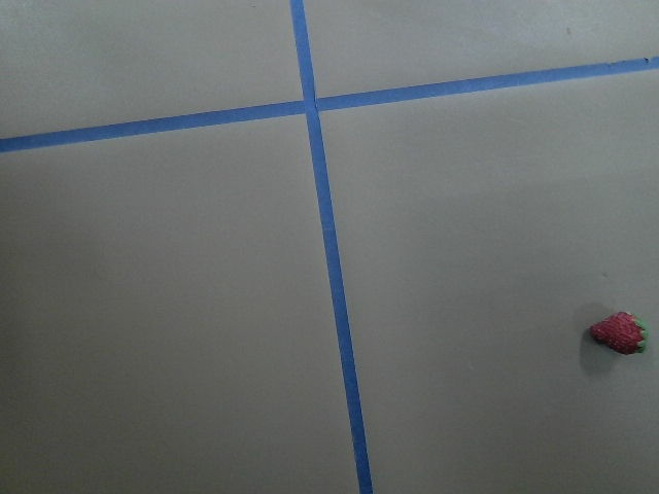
Operator: How far off is pixel x=644, y=288 from whoever took this picture? A rough figure will do.
Robot: Pixel x=644, y=288 sits about 37 centimeters away.
Operator: How far back from the lens is pixel x=323, y=150? A rough figure will do.
Robot: It's about 36 centimeters away.
Operator: Would you say pixel x=548, y=333 lies more than 30 centimeters from where the camera is? Yes or no?
Robot: Yes.
Operator: Between pixel x=25, y=305 and pixel x=525, y=406, what's the distance? A rough figure will do.
Robot: I get 38 centimeters.
Operator: How far away from the viewer does pixel x=525, y=406 sit? A rough figure will do.
Robot: Close to 37 centimeters.
Operator: Kindly provide the distance between pixel x=323, y=150 and pixel x=548, y=333. A rough figure will do.
Robot: Around 22 centimeters.
